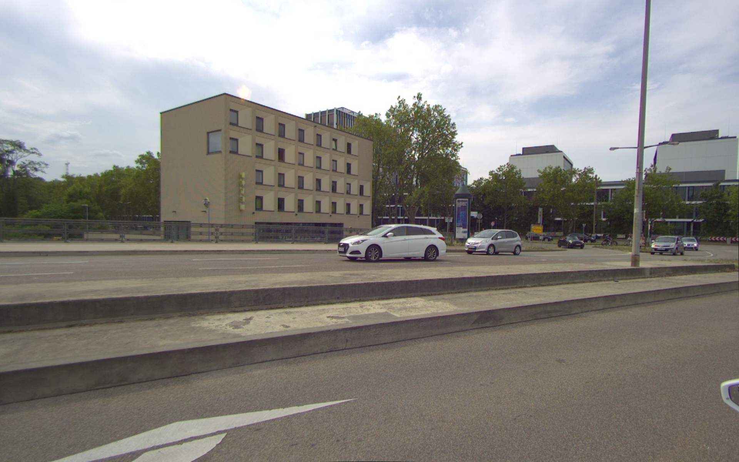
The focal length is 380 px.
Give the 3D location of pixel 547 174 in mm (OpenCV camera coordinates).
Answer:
(33897, -11029, 73246)

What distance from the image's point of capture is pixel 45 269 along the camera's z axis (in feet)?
29.6

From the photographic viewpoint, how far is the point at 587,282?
8.90 m

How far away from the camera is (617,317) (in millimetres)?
6699

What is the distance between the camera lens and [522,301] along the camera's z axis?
21.8ft

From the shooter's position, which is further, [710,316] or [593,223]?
[593,223]

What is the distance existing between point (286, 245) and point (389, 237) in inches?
285

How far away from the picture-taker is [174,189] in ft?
141

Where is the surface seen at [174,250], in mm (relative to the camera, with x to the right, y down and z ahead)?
(-8487, 684, 16224)

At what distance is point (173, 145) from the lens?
141 feet

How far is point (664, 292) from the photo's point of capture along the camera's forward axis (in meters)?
9.31

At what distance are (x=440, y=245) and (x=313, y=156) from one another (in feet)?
117

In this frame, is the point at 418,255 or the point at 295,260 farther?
the point at 418,255

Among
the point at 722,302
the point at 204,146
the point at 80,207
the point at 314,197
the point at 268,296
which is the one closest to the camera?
the point at 268,296

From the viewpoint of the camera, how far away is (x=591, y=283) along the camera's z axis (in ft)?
29.1

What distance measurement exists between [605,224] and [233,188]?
66071 millimetres

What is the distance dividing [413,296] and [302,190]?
1655 inches

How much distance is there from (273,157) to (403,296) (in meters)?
39.5

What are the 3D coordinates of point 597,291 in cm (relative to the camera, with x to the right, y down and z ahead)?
(471, 116, 791)

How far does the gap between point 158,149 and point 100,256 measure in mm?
36866

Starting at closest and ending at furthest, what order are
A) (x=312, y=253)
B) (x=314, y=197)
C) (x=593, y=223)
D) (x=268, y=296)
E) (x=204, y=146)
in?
(x=268, y=296), (x=312, y=253), (x=204, y=146), (x=314, y=197), (x=593, y=223)

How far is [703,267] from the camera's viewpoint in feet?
44.9

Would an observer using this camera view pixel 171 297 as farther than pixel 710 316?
No
